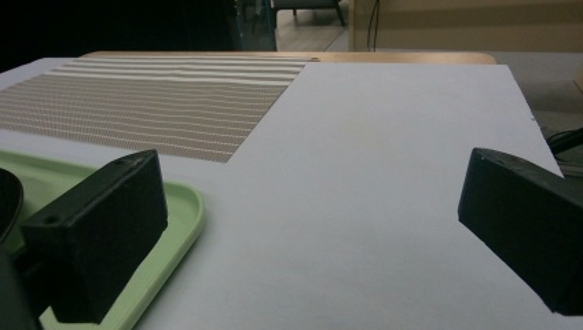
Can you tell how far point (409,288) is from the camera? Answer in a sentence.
From the viewpoint of this photo, point (409,288) is 14.7 centimeters away.
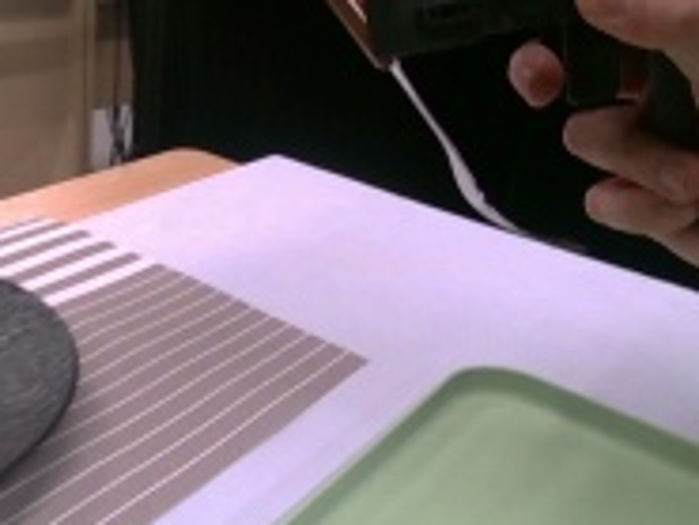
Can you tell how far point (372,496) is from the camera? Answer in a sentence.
From the viewpoint of this photo, point (372,496) is 33.6 centimeters away.
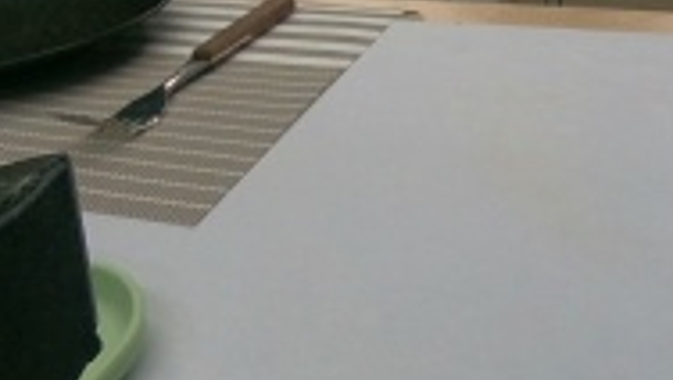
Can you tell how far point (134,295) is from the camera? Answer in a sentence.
From the viewpoint of this photo, point (134,295) is 22.9 centimeters away.
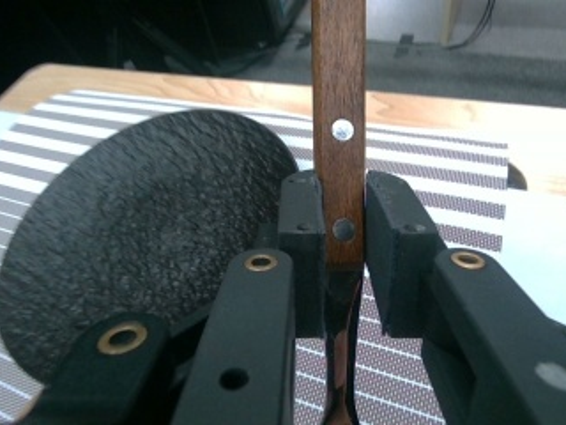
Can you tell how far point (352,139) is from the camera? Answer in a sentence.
From the viewpoint of this photo, point (352,139) is 9.3 centimeters away.
